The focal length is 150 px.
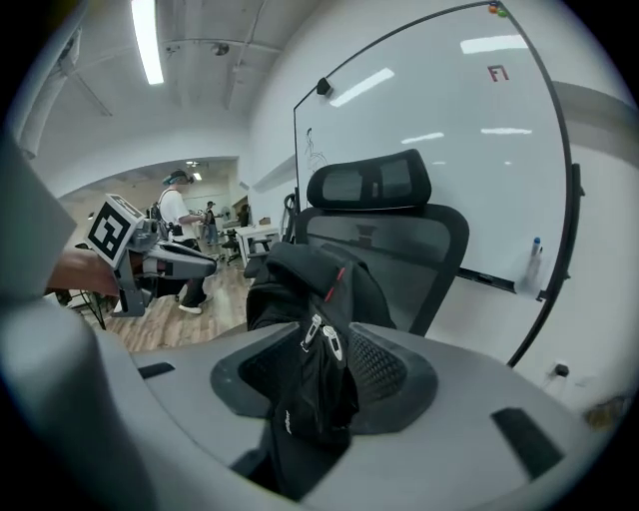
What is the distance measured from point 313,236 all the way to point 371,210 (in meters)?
0.234

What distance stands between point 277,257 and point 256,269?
4.423ft

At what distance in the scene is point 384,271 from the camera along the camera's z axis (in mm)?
410

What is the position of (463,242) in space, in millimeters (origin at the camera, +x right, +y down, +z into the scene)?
(315, -17, 265)

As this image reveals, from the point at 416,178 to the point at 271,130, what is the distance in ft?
6.350

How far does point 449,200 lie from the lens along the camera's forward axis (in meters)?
0.337

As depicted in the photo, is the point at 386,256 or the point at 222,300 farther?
the point at 222,300

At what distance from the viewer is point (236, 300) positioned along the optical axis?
1.673 m

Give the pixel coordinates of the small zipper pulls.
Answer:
(335, 347)

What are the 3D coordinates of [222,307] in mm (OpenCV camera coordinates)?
(-1211, 703, 1546)

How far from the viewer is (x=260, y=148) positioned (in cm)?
186.9

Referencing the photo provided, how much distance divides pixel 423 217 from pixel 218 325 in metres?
1.837

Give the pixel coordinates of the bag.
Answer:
(299, 283)

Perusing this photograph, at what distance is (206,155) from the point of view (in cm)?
207.0

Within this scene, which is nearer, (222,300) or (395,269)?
(395,269)

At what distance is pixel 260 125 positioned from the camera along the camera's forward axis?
1.757 metres

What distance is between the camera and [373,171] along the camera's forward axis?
404mm

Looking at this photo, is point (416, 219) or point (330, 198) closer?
point (416, 219)

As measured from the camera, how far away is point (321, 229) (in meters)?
0.524
